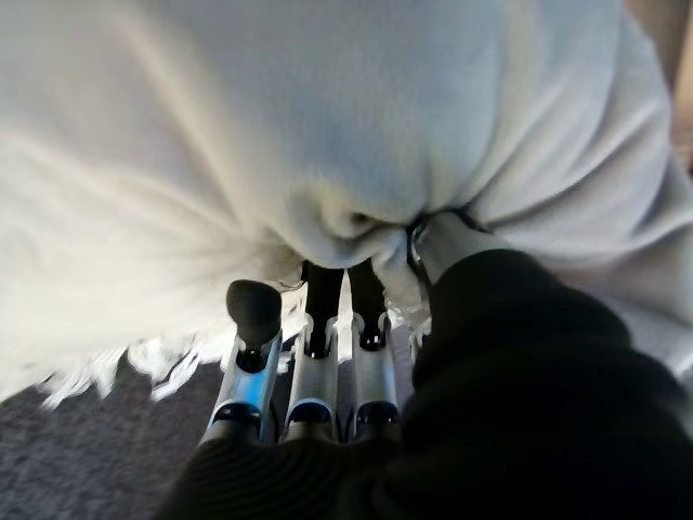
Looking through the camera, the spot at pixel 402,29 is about 2.7 inches away.
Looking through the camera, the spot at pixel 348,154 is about 3.1 inches away.
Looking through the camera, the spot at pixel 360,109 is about 2.9 inches away.
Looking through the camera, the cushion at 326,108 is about 2.9 inches away.
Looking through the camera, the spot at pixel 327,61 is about 2.7 inches away.
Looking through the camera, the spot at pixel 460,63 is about 2.9 inches away.
